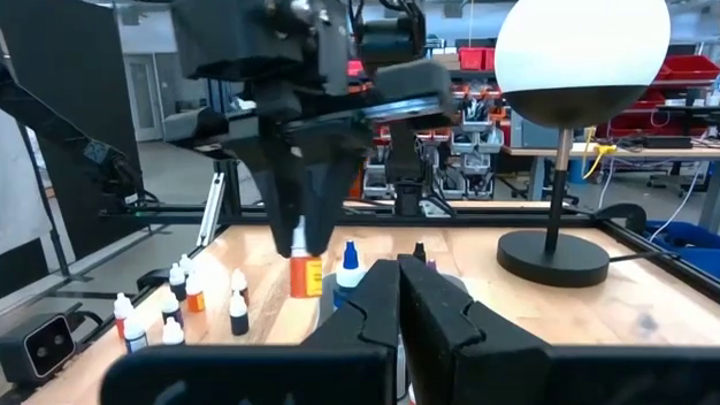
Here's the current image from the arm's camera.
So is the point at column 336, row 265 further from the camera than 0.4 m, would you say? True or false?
true
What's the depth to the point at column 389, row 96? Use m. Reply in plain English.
Looks like 0.181 m.
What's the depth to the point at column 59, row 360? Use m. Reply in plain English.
The depth is 0.350 m.
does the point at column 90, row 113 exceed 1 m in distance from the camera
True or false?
true
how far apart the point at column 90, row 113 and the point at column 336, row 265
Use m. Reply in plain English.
About 2.659 m apart.
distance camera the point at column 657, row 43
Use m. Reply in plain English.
Estimated at 0.420 m.
